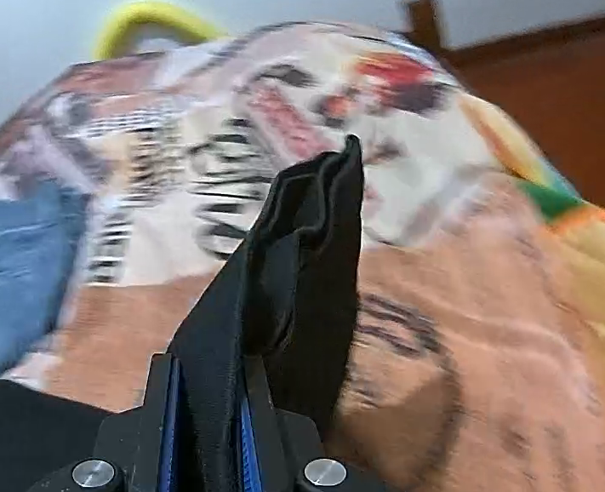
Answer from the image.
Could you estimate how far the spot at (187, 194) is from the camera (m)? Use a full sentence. The spot at (187, 194) lies at roughly 0.528 m from the camera.
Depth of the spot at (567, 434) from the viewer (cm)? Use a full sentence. The range from the camera to the spot at (567, 434) is 28.2 cm.
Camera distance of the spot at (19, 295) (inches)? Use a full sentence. The range from the camera to the spot at (19, 295) is 20.5 in.
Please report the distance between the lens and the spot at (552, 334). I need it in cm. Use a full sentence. The range from the camera to the spot at (552, 334) is 32.9 cm.
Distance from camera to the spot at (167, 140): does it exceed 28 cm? Yes
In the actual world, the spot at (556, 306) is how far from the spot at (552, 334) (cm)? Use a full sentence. The segment joining the spot at (556, 306) and the spot at (552, 334) has a length of 2.3 cm.
